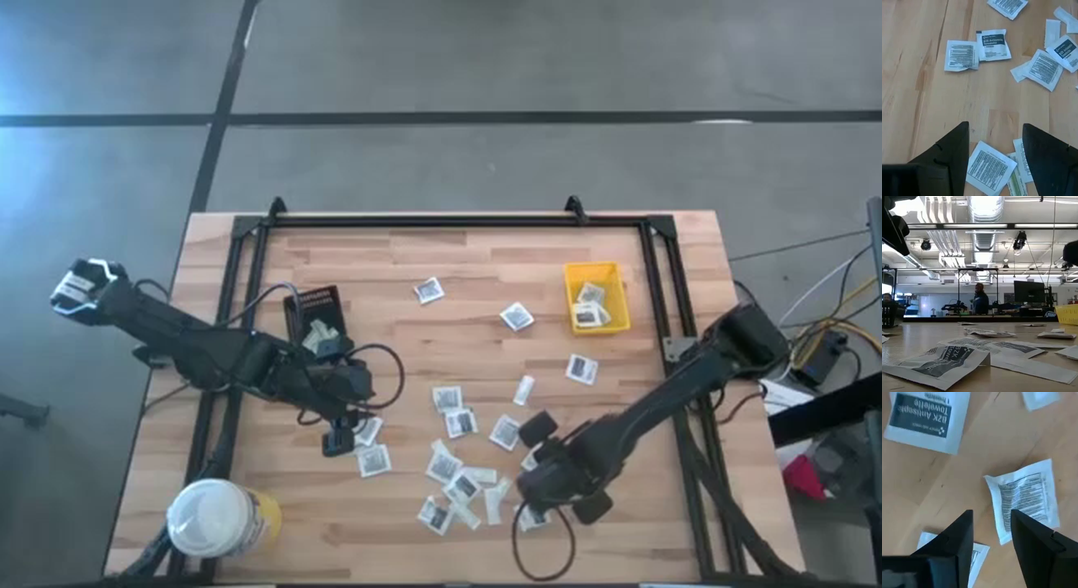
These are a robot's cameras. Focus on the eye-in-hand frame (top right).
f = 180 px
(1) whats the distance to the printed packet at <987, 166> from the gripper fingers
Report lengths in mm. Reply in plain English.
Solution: Measured from the fingertips, the printed packet at <987, 166> is 138 millimeters away.
